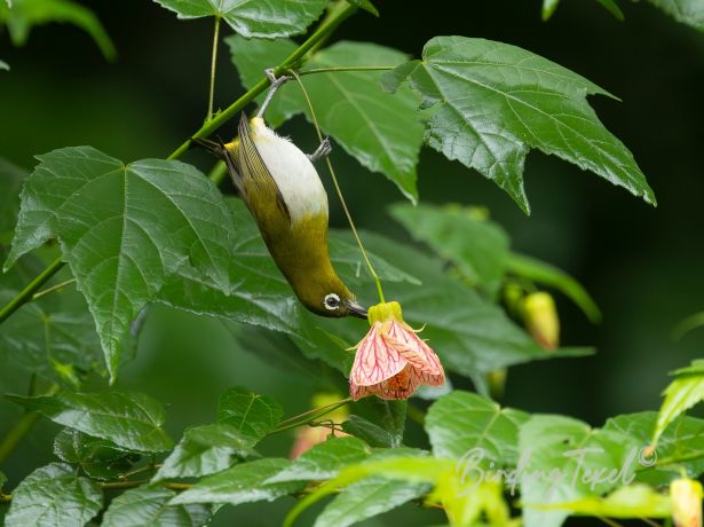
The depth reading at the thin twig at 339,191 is five hundred fifty-six millimetres.
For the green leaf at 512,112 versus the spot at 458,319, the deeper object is the spot at 458,319.
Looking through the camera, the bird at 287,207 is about five hundred ninety-seven millimetres away.
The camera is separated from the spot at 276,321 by six hundred millimetres.
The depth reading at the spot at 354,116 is six hundred eighty-three millimetres.
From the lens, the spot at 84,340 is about six hundred sixty-five millimetres away.
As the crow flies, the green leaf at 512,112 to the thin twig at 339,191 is sixty-two millimetres.
